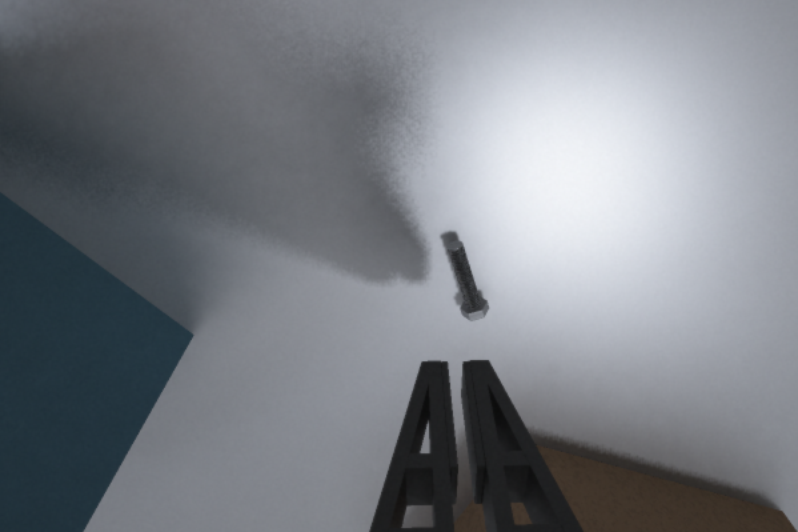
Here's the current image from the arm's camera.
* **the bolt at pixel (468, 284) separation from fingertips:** 0.032 metres
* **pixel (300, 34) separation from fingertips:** 0.092 metres
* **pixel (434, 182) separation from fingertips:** 0.053 metres
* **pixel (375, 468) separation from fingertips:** 0.097 metres
